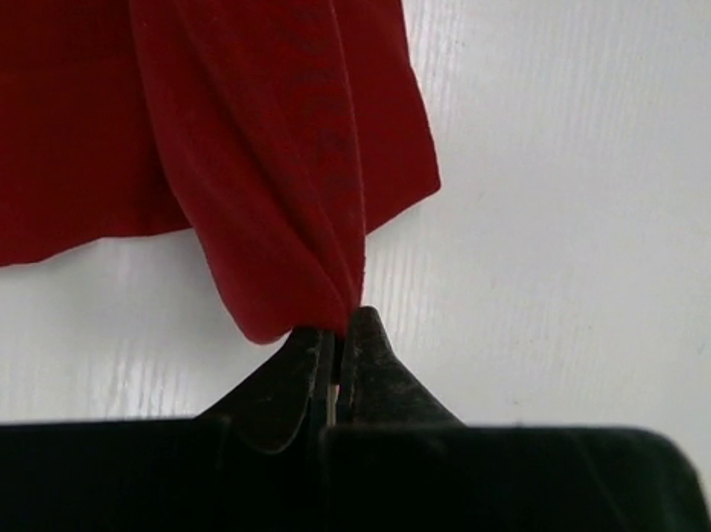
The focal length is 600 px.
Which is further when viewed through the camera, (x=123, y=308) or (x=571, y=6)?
(x=571, y=6)

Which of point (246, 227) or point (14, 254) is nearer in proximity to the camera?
point (246, 227)

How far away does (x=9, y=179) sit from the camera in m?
0.224

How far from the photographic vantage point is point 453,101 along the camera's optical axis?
0.897 ft

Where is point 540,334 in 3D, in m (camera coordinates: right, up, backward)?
(0.094, -0.034, -0.302)

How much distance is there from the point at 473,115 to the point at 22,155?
19.0 centimetres

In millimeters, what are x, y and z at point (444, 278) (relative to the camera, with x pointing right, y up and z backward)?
(42, -6, -283)

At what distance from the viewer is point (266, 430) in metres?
0.073

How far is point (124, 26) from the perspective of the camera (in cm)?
22.7

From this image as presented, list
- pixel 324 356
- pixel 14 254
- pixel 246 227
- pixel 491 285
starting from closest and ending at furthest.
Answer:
pixel 324 356
pixel 246 227
pixel 14 254
pixel 491 285

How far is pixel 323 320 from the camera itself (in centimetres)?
12.9

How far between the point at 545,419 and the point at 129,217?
223 mm

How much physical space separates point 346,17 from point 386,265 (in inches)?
4.26

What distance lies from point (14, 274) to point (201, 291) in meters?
0.070

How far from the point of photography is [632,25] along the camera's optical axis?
11.60 inches

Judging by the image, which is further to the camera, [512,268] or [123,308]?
[512,268]

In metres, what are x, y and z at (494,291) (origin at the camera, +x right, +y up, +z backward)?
(0.068, -0.012, -0.292)

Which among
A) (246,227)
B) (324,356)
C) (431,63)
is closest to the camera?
(324,356)

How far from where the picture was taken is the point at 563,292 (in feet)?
0.994

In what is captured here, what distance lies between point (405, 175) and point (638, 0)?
0.515 feet

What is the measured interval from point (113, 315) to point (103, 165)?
60 millimetres

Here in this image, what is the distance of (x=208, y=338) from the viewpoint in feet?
0.843

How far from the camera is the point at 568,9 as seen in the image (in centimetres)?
28.4
